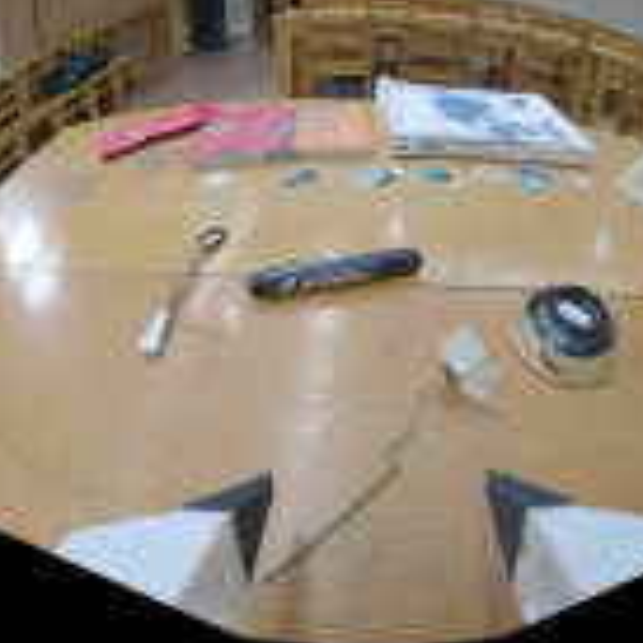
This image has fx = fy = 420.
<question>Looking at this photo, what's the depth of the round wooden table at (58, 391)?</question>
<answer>Roughly 26.3 cm.</answer>
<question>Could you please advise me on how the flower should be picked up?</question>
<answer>Gently, by its stem</answer>
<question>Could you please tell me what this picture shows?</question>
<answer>It shows a gripper's view of a wooden table with a flower, a marker, a spoon, books and other small items on it.</answer>
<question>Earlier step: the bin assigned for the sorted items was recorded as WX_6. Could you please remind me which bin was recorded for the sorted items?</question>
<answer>WX_6</answer>
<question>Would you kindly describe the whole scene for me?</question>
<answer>A wooden table holds a white flower with a green stem, a dark marker, a spoon with a white handle end, and a dark and cream round object. Behind them are a row of small flat stickers or cutouts and some books, with wooden chairs in the background. The two jaws of a gripper reach in from the bottom of the view.</answer>
